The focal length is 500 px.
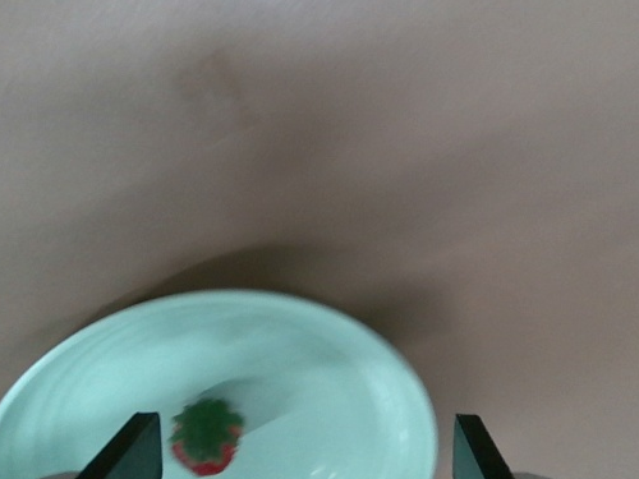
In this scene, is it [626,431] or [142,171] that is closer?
[142,171]

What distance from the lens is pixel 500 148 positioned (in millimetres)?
210

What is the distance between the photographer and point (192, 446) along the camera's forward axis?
213 mm

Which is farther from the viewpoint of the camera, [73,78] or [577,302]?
[577,302]

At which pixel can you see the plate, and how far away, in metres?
[323,424], 0.247 metres

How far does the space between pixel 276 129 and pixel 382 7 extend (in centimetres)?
6.1

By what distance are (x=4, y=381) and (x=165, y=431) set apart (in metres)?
0.073

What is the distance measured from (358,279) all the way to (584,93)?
12.6 centimetres

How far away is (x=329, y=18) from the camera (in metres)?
0.183

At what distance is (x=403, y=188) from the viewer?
0.211 meters

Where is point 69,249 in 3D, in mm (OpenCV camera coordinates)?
(-100, 4, 202)

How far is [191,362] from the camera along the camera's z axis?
0.224m

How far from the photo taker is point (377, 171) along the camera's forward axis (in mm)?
207

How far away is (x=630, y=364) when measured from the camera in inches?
10.47

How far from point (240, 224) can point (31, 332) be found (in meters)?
0.101

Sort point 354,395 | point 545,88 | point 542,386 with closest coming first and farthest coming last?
point 545,88
point 354,395
point 542,386

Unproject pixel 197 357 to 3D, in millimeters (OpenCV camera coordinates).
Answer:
(-54, 52, 224)

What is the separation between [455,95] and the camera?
19.9cm
